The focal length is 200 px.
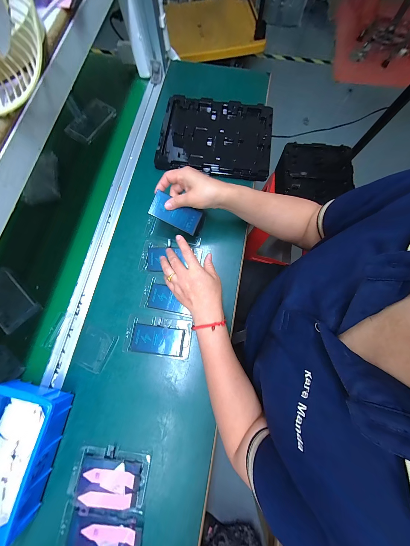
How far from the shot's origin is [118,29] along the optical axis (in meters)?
0.509

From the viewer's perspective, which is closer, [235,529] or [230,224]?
[230,224]

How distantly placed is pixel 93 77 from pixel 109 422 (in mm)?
938

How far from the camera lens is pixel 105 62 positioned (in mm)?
568

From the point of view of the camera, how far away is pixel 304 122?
1.478m

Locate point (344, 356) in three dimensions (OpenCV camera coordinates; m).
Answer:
(0.126, 0.076, 0.177)

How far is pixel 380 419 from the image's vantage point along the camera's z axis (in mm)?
139

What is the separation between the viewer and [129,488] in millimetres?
323

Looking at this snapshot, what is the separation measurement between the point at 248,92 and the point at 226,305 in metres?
0.672

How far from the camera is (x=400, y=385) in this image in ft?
0.481

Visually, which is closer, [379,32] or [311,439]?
[311,439]

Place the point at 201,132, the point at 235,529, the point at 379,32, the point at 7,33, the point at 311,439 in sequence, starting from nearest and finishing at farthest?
1. the point at 311,439
2. the point at 7,33
3. the point at 201,132
4. the point at 235,529
5. the point at 379,32

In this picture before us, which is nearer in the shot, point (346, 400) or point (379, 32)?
point (346, 400)

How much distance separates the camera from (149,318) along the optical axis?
39.4 cm

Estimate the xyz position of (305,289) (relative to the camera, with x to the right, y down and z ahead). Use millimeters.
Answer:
(135, 22, 263)

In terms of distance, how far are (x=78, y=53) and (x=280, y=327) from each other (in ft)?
1.755

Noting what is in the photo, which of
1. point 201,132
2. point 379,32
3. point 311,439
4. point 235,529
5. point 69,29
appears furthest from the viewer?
point 379,32

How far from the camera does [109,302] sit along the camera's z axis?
0.405 meters

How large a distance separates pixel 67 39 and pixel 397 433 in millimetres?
598

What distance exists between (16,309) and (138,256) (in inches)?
10.22

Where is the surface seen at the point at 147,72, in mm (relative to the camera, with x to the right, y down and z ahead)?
(-161, -562, 547)

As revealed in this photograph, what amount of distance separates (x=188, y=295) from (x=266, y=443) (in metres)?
0.229

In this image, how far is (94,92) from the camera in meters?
0.654
